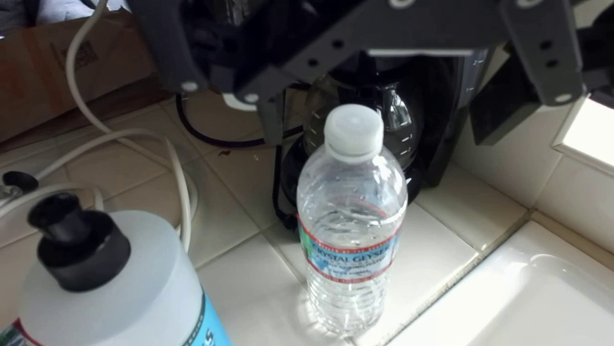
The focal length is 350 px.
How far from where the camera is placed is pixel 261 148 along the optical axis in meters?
0.436
